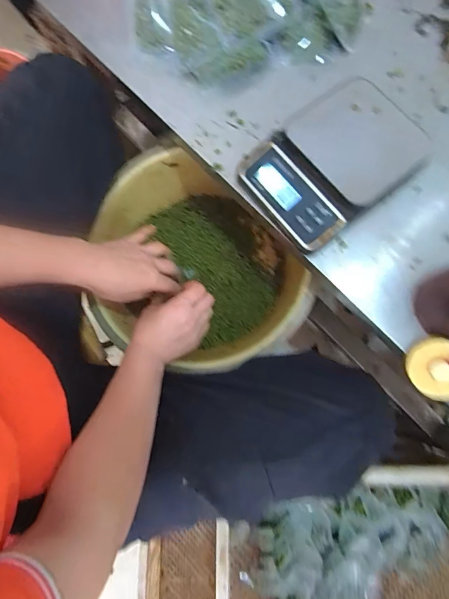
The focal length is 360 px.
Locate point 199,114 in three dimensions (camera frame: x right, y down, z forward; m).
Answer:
(-0.035, -0.266, 0.506)

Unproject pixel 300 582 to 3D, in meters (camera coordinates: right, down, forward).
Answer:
(0.118, 0.436, 0.580)

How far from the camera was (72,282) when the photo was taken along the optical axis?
1.369 ft

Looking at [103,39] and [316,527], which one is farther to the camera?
[316,527]

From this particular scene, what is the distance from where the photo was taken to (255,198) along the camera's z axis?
0.471m

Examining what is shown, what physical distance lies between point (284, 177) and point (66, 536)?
16.65 inches

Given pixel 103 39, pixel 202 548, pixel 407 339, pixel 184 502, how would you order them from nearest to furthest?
pixel 184 502 < pixel 407 339 < pixel 103 39 < pixel 202 548

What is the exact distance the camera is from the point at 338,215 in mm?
438

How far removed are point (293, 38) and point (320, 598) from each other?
840mm

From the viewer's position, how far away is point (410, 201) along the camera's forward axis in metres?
0.484

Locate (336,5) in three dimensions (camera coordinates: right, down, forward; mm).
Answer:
(164, -430, 508)

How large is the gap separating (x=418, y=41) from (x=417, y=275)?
1.257ft

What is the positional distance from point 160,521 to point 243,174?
0.424 metres

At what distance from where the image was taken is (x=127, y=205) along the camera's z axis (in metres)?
0.616

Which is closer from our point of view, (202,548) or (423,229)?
(423,229)

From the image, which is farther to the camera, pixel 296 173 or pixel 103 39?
pixel 103 39

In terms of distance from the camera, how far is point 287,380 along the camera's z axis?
43.7 centimetres

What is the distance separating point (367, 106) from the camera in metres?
0.461

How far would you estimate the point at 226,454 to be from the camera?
1.306ft

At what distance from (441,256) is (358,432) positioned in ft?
0.851

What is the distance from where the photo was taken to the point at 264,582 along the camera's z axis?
1.960 feet

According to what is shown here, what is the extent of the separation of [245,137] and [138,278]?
0.802 feet

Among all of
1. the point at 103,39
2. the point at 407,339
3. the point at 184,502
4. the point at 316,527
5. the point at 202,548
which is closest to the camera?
the point at 184,502
